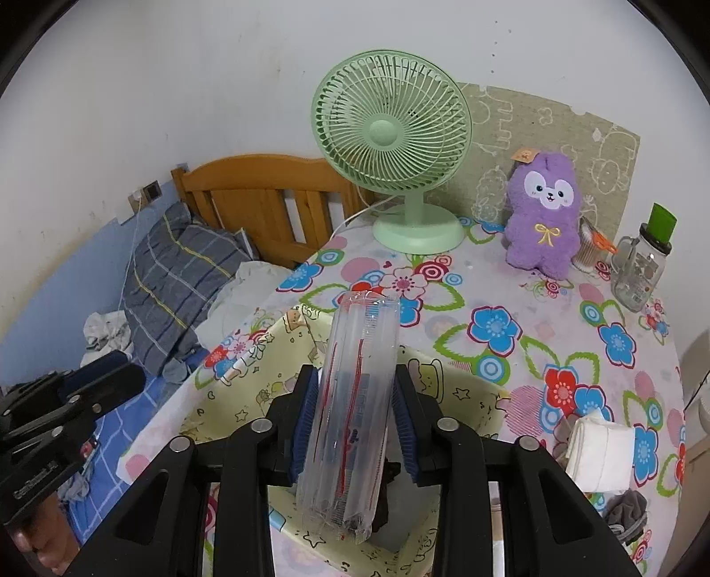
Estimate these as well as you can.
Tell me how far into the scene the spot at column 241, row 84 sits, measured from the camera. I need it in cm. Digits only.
54

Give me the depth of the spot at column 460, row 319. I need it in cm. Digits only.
34

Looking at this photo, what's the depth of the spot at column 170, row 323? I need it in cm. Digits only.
71

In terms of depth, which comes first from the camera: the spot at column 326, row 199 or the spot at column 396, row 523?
spot at column 396, row 523

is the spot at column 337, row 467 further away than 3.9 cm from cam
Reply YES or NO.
YES

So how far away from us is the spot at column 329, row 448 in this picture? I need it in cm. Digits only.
10

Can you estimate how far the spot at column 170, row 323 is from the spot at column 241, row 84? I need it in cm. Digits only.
75

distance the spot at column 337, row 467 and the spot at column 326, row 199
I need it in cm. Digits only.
69

